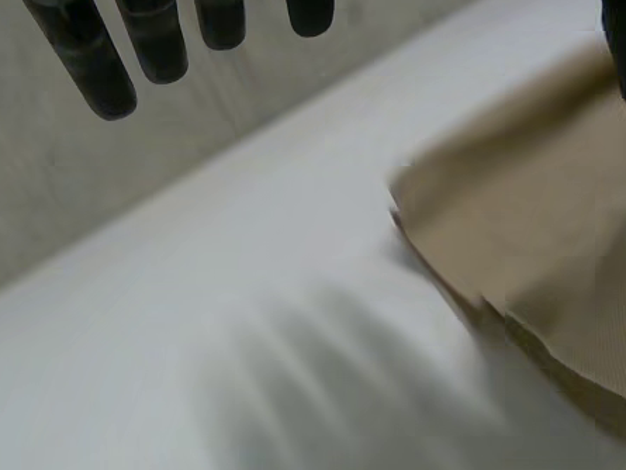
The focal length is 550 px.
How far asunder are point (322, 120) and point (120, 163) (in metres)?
0.25

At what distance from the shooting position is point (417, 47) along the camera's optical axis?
0.73 metres

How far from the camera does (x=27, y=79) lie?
0.60 meters

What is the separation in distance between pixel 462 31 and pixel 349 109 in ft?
0.64

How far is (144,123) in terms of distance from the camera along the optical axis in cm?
65.9

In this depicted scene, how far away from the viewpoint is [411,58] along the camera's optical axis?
0.69 metres

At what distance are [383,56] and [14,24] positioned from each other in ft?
1.46

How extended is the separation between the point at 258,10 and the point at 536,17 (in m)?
0.33

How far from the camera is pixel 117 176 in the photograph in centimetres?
66.3

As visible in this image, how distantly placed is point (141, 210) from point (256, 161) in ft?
0.51

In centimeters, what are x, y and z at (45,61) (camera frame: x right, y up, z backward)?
(-28.9, 18.8, -60.2)

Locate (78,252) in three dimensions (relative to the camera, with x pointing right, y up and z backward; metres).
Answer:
(-0.266, -0.020, -0.630)

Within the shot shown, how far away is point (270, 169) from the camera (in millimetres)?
575

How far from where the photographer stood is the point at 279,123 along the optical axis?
0.71 metres

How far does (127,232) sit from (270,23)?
312mm

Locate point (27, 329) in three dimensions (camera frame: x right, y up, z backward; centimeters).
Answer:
(-25.6, -8.5, -49.8)

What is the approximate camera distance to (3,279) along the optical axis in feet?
2.10

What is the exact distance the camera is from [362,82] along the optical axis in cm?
70.4
